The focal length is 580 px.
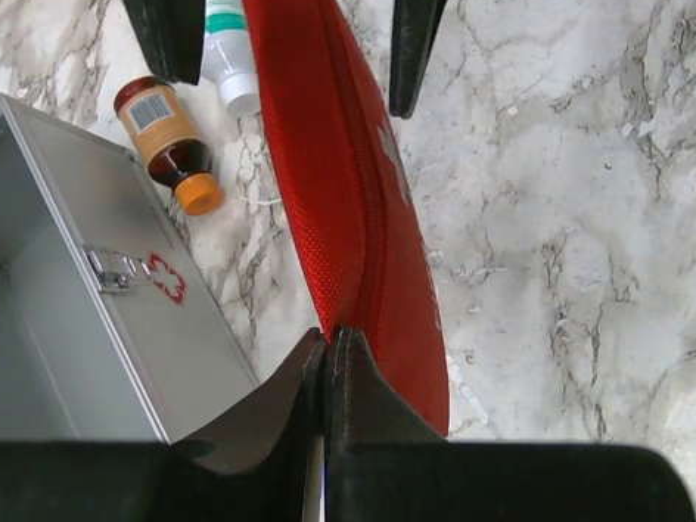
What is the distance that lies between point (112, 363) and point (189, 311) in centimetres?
10.5

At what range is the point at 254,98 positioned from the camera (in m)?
0.39

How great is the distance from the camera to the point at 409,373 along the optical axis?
184 millimetres

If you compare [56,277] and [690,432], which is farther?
[56,277]

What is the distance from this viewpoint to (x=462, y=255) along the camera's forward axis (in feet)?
1.18

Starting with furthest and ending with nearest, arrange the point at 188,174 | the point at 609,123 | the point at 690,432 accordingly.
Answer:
the point at 188,174, the point at 609,123, the point at 690,432

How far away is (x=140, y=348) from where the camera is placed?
11.78 inches

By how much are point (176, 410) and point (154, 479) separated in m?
0.28

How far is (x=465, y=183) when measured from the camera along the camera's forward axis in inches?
14.29

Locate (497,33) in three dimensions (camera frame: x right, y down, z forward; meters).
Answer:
(0.096, -0.145, 0.368)

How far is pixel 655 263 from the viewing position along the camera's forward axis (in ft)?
1.06

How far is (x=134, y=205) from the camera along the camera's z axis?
39.2 centimetres

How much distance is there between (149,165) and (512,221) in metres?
0.24

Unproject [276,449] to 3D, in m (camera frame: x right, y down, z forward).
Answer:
(-0.009, 0.024, 0.074)

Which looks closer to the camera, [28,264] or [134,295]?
[134,295]

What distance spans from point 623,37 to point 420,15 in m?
0.29

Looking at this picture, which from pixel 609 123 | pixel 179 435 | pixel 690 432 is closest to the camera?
pixel 179 435

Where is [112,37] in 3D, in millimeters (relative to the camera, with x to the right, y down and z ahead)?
(-189, -180, 469)

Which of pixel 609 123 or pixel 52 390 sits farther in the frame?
pixel 52 390

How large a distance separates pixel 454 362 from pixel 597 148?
0.15 metres

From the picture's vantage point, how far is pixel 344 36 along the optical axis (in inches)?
7.04

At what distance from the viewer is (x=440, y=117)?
0.37 meters

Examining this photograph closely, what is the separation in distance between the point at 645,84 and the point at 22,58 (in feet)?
1.60
